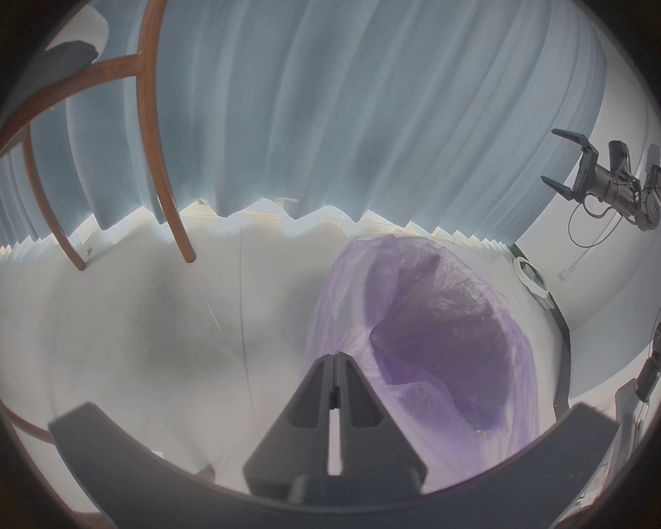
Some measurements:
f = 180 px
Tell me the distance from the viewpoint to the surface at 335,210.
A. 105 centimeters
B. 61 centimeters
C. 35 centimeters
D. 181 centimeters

B

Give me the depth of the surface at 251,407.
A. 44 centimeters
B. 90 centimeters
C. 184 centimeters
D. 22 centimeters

D

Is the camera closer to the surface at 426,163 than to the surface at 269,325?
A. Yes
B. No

B

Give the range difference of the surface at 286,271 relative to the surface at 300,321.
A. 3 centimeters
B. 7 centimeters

B

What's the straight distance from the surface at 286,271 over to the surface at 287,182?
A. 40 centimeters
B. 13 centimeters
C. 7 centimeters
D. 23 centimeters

D

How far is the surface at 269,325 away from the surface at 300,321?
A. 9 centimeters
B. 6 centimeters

B

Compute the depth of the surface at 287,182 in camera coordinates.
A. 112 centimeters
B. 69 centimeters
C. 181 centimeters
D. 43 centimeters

D

